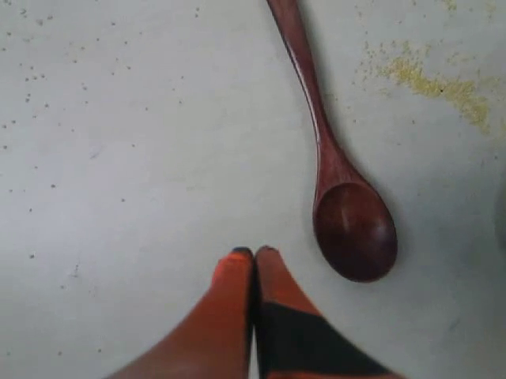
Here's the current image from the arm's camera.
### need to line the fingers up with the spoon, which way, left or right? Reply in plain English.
Right for the spoon.

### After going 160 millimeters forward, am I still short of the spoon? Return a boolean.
false

